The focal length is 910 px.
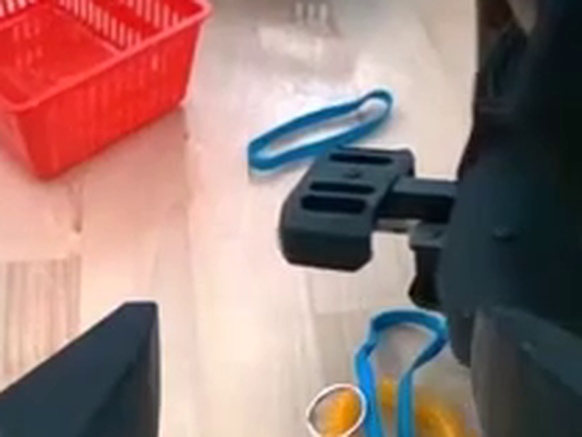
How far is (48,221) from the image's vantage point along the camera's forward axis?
40.6cm

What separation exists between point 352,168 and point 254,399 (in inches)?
3.76

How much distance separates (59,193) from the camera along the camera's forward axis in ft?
1.376

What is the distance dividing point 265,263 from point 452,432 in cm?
10.8

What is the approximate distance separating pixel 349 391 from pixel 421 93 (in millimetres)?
192

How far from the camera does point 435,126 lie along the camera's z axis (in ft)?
1.498

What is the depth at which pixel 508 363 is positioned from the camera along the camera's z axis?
9.6cm

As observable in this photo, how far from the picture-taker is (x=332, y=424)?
1.098ft

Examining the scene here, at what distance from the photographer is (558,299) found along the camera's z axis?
0.208 meters

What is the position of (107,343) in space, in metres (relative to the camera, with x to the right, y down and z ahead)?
(-0.019, 0.013, 0.093)

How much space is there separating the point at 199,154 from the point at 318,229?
0.515 feet

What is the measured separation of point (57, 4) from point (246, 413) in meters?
0.290

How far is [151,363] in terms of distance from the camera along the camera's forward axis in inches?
3.91

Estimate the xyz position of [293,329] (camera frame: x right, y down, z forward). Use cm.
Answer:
(0.1, 4.5, 36.6)

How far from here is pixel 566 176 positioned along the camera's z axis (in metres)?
0.196

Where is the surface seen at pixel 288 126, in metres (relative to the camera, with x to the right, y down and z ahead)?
(-0.002, -0.046, 0.449)

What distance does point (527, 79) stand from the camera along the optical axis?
18.1 centimetres

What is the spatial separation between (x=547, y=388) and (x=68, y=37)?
0.457 meters
